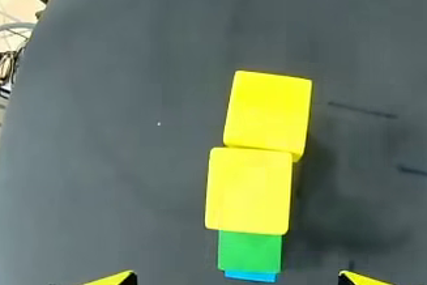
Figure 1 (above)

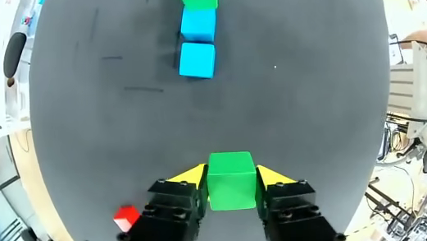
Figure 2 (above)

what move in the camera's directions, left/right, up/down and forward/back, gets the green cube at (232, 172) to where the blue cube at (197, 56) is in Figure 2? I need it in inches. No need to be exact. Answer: 1 to the left, 3 up, 2 forward
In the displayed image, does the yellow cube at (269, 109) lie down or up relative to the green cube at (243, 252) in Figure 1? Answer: up
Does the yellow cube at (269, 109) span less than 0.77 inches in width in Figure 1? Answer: Nope.
